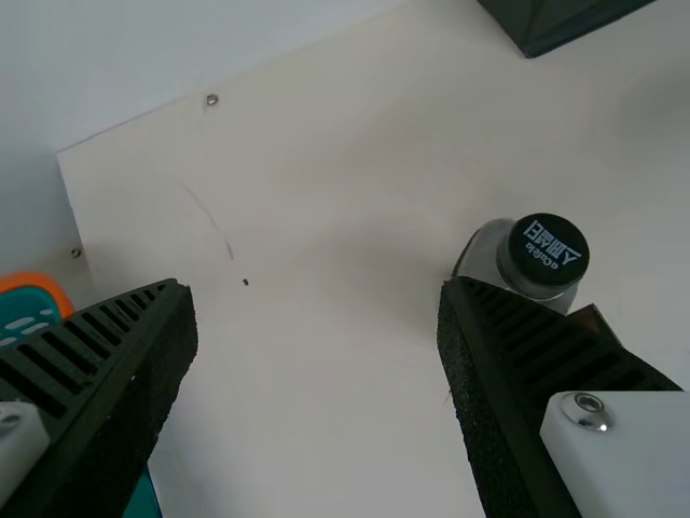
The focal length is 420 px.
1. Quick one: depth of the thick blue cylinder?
I can't see the thick blue cylinder here.
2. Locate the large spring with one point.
I can't find the large spring in this picture.
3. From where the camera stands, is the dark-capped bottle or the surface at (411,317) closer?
the dark-capped bottle
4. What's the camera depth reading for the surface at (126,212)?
0.407 m
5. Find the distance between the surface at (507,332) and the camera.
0.096 m
